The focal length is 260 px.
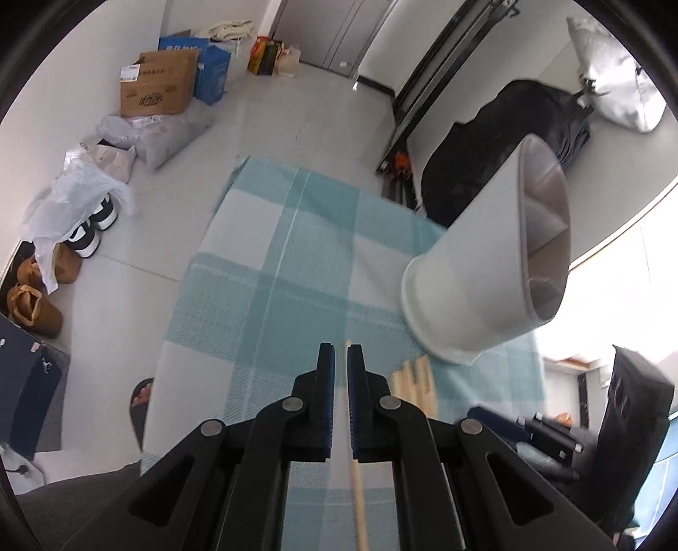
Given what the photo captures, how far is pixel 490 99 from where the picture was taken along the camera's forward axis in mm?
618

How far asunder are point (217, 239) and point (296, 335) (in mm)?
97

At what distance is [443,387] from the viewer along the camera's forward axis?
206 millimetres

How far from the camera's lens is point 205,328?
155 millimetres

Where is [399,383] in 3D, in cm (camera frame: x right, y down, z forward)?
(4.8, 7.4, 19.0)

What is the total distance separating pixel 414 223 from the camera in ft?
0.978

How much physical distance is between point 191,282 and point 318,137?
113.8cm

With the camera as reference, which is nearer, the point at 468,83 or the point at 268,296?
the point at 268,296

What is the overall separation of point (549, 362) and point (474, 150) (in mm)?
1007

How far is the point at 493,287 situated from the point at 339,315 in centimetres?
11.4

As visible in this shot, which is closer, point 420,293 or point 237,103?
point 420,293

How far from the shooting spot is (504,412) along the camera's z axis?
0.220 meters

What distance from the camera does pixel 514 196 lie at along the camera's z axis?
11.4 centimetres

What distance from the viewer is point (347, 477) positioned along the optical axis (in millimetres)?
144

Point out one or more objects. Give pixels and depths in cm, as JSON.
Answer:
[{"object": "white utensil holder", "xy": [475, 275], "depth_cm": 15.0}, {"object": "teal-and-white checked tablecloth", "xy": [295, 254], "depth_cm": 20.9}]

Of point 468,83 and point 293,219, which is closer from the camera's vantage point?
point 293,219

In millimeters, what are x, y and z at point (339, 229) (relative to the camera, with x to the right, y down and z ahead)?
(1, -56, 242)

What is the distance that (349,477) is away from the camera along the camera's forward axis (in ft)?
0.474
